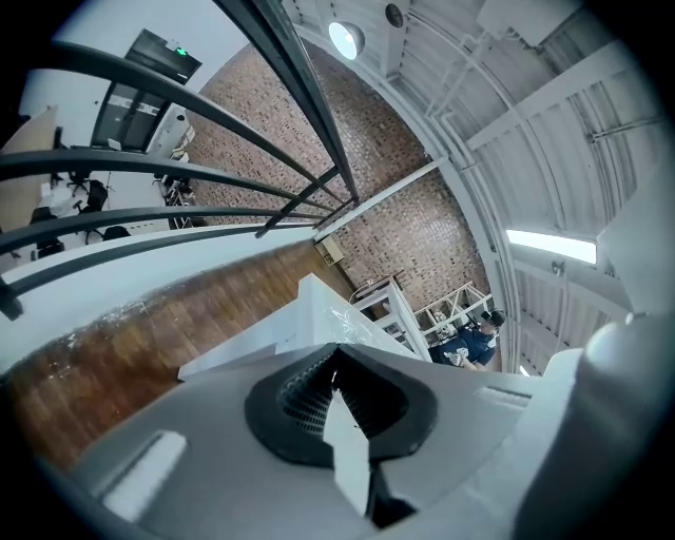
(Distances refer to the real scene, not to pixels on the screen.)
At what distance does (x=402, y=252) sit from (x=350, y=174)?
5.861 feet

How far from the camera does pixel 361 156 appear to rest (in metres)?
2.253

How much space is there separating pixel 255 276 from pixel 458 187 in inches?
121.32

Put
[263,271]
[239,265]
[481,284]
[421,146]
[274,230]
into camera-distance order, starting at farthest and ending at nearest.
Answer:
[481,284]
[421,146]
[274,230]
[263,271]
[239,265]

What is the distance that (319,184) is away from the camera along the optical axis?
1011 mm

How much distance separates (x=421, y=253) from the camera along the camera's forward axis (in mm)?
2513

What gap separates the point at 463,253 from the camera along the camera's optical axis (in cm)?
235.3

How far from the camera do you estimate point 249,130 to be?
0.332 m

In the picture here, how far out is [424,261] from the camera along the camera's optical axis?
2.534 m

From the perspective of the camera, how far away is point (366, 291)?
2769 millimetres

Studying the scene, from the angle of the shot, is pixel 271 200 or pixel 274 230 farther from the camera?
pixel 271 200

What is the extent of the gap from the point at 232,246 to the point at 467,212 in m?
3.223

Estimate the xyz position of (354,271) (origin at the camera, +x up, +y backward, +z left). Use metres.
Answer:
(-0.079, -2.815, -0.339)

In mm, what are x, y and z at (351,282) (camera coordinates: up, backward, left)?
(-273, -2881, -289)

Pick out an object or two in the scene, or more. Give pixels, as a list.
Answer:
- film (353, 327)

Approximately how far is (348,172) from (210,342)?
1353mm

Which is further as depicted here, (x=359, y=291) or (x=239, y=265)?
(x=359, y=291)

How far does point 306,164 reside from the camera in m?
2.412
